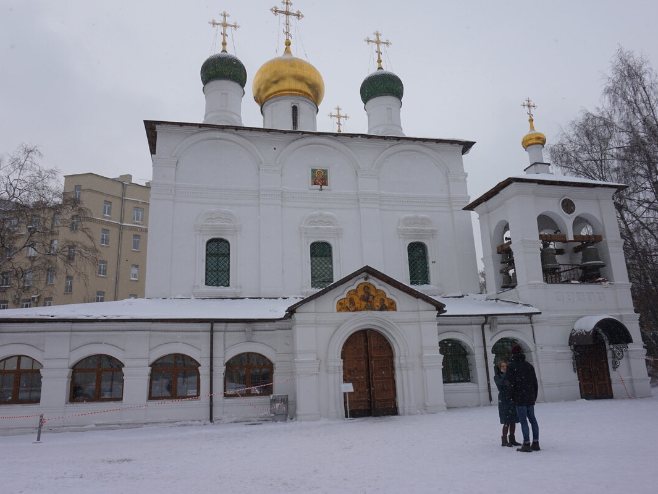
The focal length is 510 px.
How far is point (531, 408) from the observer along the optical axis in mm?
6889

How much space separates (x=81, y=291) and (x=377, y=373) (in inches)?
1005

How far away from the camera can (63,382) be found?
12270mm

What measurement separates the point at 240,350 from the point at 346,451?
622 cm

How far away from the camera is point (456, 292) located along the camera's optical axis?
16643 millimetres

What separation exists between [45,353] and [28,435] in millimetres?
1875

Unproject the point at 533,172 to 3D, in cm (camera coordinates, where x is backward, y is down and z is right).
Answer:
(-1840, -272, 743)

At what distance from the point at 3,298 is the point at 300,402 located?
2542 cm

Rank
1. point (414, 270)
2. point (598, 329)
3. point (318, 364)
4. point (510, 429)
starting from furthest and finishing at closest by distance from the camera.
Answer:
point (414, 270) → point (598, 329) → point (318, 364) → point (510, 429)

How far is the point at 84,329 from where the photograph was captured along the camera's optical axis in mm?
12613

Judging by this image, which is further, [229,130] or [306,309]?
[229,130]

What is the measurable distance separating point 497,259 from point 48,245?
15473 millimetres

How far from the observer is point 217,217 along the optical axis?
15857 millimetres

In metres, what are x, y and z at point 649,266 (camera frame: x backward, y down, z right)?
(-18.46, 0.70, 11.69)

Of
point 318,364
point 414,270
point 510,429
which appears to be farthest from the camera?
point 414,270

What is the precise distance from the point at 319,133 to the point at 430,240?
5193 mm

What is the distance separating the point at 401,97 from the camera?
20017 mm

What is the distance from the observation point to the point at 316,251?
16.4 meters

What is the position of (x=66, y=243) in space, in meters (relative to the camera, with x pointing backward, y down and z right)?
(-18.26, -0.11, -9.48)

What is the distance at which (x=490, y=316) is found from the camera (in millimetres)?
14159

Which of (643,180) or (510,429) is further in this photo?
(643,180)

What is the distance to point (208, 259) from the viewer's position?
51.4 ft

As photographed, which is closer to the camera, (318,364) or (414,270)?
(318,364)
